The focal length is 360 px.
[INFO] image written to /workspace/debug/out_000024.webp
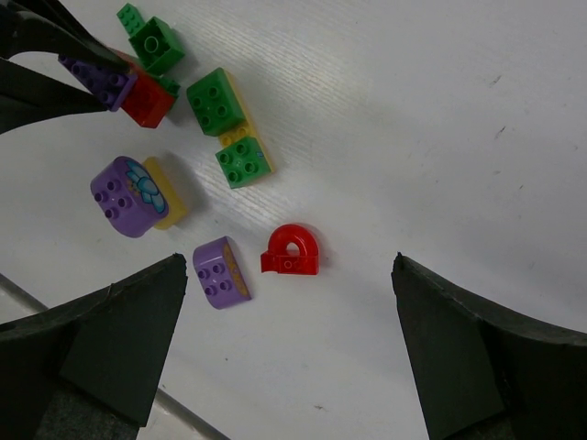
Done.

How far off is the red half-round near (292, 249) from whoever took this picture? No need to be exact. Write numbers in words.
Twelve inches
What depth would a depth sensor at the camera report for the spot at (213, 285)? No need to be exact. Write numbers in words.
Thirteen inches
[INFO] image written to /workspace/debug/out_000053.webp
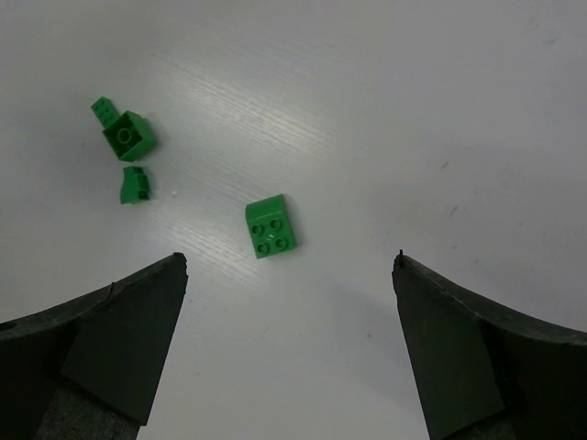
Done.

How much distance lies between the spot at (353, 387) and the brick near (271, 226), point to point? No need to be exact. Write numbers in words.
Six inches
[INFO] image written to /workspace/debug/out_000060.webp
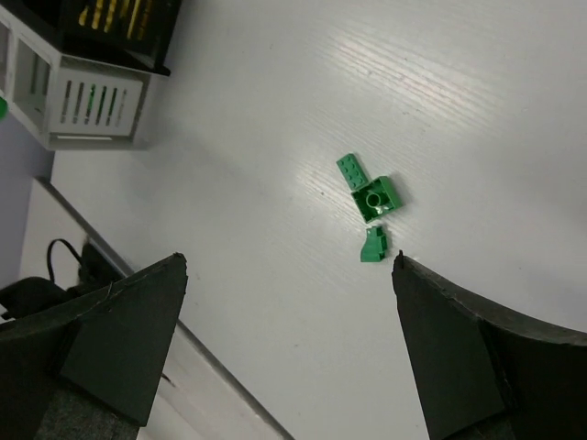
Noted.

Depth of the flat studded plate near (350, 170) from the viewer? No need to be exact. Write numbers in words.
Thirteen inches
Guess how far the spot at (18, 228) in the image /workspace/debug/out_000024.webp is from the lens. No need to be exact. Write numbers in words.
Sixteen inches
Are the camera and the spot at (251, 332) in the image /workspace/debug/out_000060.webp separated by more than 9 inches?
Yes
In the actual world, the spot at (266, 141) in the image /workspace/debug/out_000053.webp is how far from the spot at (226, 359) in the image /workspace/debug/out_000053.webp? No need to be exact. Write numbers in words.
Eight inches
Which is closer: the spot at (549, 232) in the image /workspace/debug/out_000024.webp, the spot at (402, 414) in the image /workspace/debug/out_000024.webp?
The spot at (549, 232) in the image /workspace/debug/out_000024.webp
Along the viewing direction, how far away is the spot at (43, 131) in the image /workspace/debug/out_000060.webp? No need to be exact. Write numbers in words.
Fifteen inches
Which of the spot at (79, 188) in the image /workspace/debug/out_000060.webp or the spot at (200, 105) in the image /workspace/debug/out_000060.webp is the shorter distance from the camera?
The spot at (200, 105) in the image /workspace/debug/out_000060.webp
